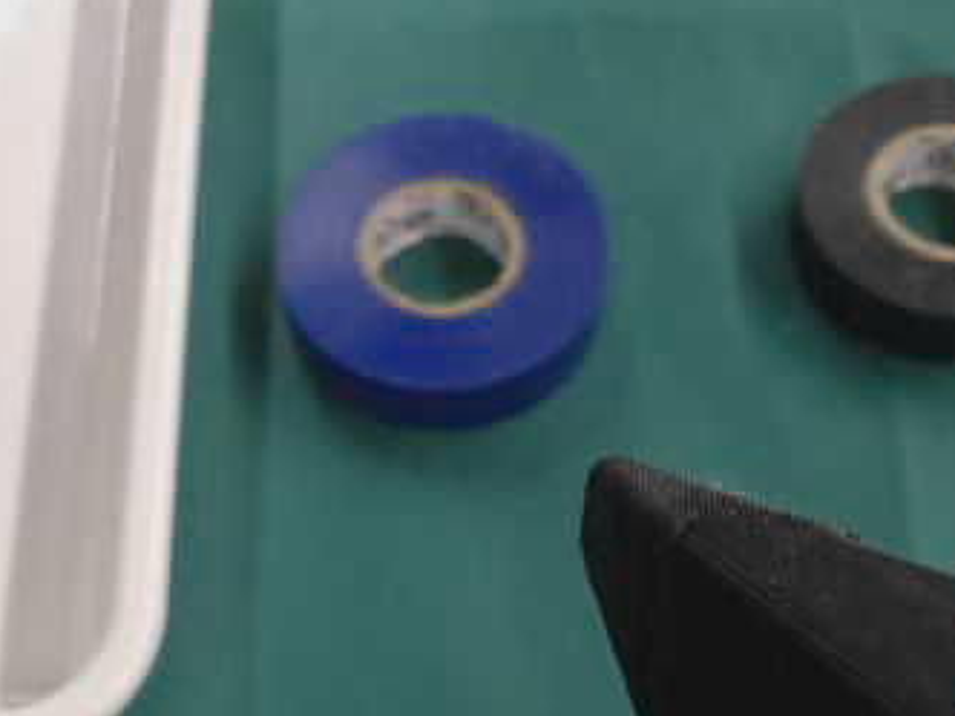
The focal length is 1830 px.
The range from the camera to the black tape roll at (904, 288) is 0.396 meters.
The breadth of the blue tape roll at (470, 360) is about 0.073 meters.
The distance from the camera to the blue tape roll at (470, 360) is 0.398 meters.
